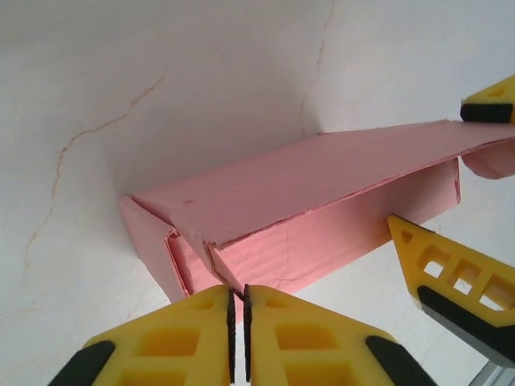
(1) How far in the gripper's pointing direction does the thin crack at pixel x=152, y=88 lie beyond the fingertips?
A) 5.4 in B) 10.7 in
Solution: A
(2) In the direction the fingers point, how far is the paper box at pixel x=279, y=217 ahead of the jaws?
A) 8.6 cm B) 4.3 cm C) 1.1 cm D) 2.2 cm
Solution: C
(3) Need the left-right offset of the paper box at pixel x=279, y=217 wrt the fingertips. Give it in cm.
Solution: right 1.0 cm
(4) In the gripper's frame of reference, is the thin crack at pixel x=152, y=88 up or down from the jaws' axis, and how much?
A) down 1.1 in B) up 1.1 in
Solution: B
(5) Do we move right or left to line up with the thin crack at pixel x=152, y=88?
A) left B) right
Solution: A
